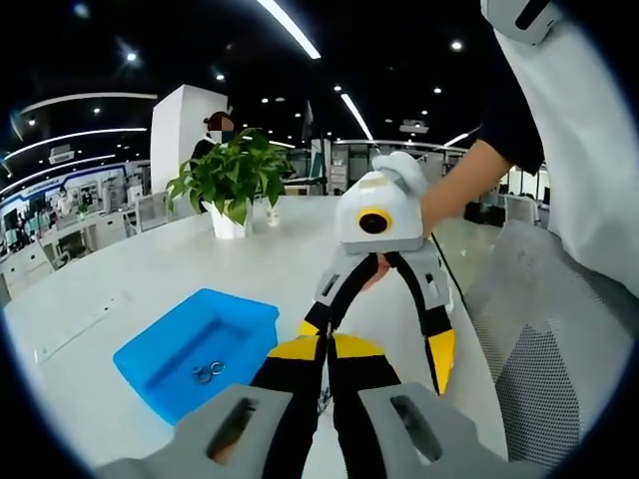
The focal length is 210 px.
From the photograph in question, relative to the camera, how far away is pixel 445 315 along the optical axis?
0.135 metres

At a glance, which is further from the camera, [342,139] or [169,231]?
[342,139]

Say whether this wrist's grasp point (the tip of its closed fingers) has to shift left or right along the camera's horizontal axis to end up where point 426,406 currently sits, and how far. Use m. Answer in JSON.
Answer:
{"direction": "right", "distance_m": 0.027}

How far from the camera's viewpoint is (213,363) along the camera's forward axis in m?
0.181

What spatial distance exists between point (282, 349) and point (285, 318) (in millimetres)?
201

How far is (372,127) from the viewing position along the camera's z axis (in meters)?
5.003

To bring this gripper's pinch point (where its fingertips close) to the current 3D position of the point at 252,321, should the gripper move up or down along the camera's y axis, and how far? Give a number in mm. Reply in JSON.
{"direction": "down", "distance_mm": 39}

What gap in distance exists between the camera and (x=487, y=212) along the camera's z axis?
155.31 inches

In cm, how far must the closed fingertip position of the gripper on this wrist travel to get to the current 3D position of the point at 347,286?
8.3

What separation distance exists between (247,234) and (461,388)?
2.218ft

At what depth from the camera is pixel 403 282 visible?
36.7 centimetres

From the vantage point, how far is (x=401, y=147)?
5130 millimetres

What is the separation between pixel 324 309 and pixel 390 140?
5965 mm

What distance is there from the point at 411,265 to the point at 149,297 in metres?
0.426

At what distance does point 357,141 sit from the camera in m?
5.105

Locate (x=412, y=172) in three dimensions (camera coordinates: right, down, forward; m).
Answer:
(0.075, -0.058, 0.161)

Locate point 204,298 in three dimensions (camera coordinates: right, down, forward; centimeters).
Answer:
(-15.8, 7.7, 23.9)

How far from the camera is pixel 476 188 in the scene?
0.235m

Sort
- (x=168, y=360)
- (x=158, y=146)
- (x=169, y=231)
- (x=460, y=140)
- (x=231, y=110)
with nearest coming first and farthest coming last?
(x=168, y=360) → (x=169, y=231) → (x=158, y=146) → (x=231, y=110) → (x=460, y=140)

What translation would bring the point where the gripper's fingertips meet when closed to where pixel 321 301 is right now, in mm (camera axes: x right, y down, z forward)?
(-5, -2, 75)

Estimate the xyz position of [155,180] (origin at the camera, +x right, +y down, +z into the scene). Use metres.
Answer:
(-2.807, -1.006, 2.577)

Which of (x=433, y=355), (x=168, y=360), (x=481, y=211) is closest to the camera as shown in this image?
(x=433, y=355)

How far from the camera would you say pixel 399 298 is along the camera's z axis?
1.049 ft

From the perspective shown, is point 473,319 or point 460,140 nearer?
point 473,319

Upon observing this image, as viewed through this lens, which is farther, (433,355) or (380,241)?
(380,241)

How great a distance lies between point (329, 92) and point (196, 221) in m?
3.804

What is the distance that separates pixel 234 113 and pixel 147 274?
186.08 inches
